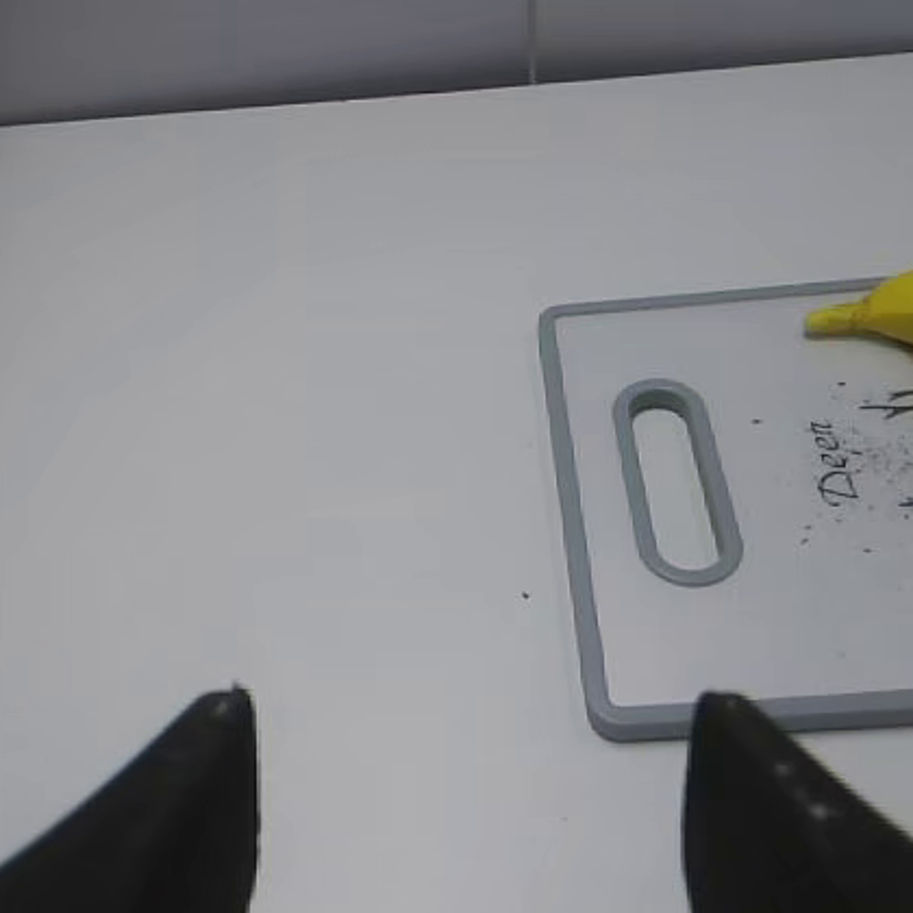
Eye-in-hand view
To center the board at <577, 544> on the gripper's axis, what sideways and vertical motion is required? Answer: You'd move 4.6 cm to the right and 9.6 cm down.
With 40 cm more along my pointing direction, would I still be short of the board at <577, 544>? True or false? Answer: false
